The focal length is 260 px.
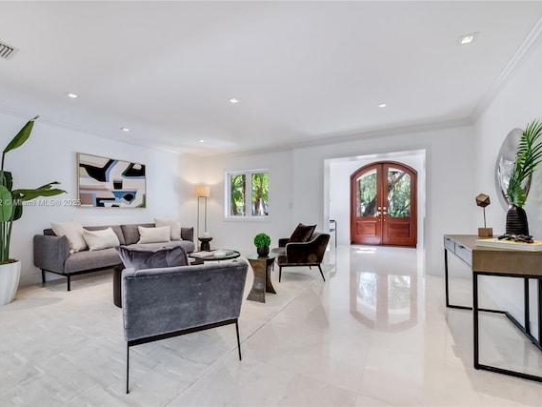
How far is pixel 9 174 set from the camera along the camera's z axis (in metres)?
3.30

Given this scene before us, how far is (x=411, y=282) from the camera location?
4063mm

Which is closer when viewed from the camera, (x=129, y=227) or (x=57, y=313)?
(x=57, y=313)

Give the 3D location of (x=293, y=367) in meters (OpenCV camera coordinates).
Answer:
(0.16, 1.15, 1.86)

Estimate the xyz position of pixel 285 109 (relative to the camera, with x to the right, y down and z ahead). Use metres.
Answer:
(0.20, -1.37, 3.85)

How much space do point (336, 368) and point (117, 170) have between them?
5.08m

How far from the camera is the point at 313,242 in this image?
3969 millimetres

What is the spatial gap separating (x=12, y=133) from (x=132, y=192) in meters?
2.02

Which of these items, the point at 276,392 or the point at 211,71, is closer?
the point at 276,392

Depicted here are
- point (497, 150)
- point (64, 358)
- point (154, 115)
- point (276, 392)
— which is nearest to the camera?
point (276, 392)

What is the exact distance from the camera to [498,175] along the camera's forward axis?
10.1 feet

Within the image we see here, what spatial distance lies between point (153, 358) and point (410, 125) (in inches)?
194

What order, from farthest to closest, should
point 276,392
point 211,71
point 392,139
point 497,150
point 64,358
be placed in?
1. point 392,139
2. point 497,150
3. point 211,71
4. point 64,358
5. point 276,392

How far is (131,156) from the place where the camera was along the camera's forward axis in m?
5.42

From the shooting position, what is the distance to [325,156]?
18.4 ft

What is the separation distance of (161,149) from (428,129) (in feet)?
17.8

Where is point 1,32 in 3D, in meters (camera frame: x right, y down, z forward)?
(-2.20, -1.39, 2.10)

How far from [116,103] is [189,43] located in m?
1.89

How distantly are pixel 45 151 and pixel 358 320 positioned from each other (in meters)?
5.09

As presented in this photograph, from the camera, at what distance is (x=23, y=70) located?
2656 mm

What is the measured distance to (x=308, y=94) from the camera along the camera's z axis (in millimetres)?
3376

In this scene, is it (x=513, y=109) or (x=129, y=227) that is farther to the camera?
(x=129, y=227)

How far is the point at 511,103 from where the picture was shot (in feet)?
9.41
